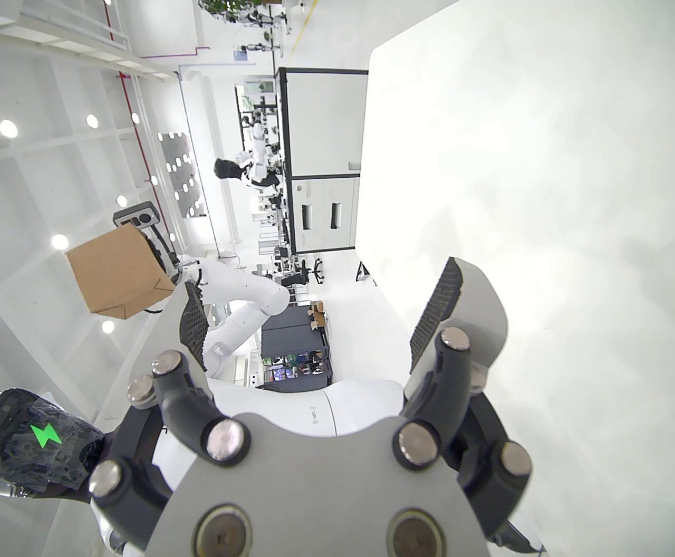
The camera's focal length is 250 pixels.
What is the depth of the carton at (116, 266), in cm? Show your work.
Actual size ≈ 10.4 cm
Opposite edges: (102, 235), (138, 312)
Apparent size = √((138 − 102)² + (312 − 235)²) = 85 px
Distance = focal length × actual size / apparent size = 250 × 10.4 / 85 = 30.6 cm
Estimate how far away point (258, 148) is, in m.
2.037
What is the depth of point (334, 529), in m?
0.044
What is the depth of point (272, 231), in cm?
685.7
